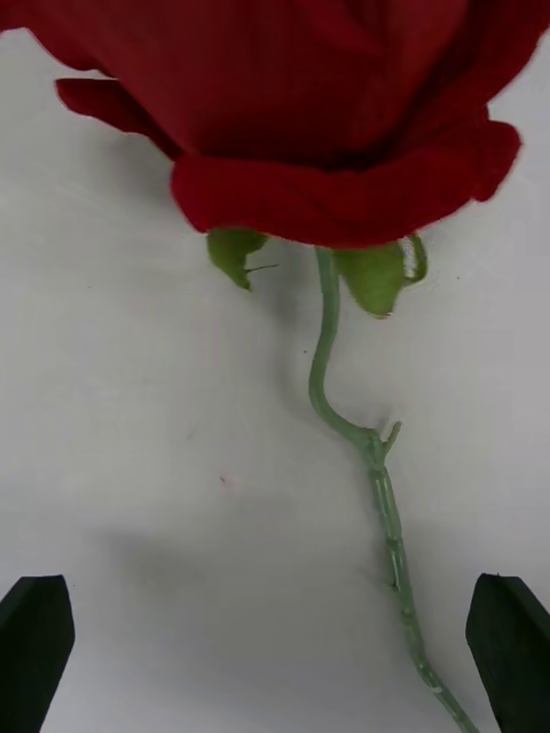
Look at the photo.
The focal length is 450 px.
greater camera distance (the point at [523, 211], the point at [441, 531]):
the point at [441, 531]
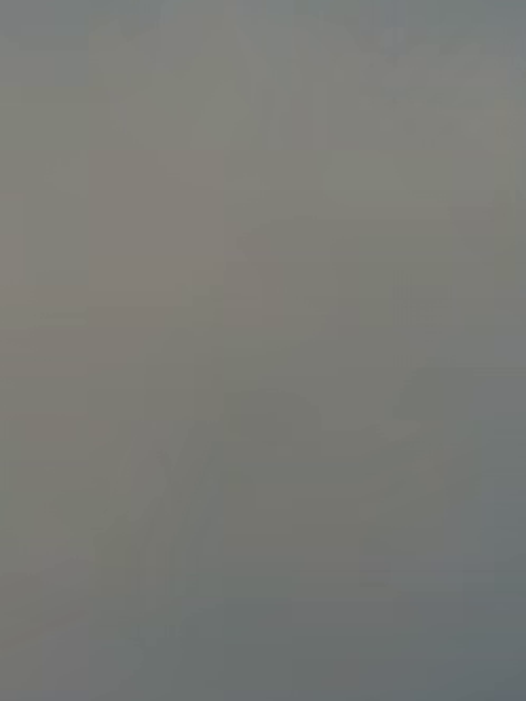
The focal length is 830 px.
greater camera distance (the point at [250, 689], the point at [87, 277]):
the point at [250, 689]
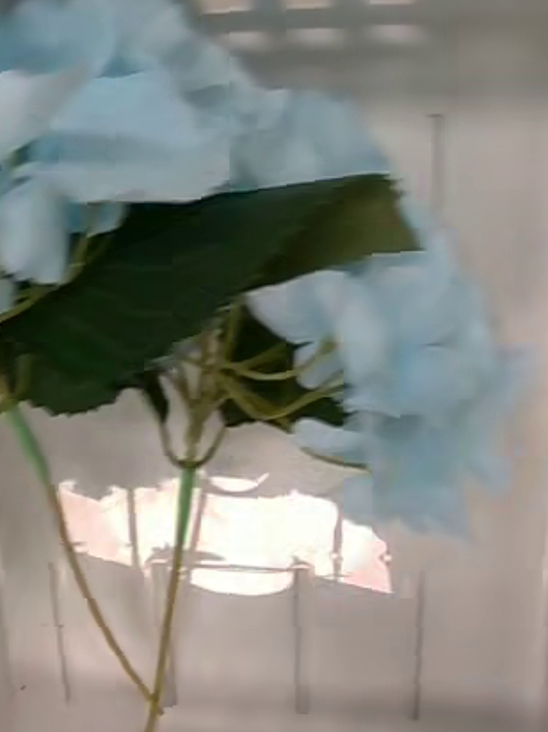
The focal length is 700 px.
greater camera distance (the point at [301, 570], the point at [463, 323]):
the point at [301, 570]
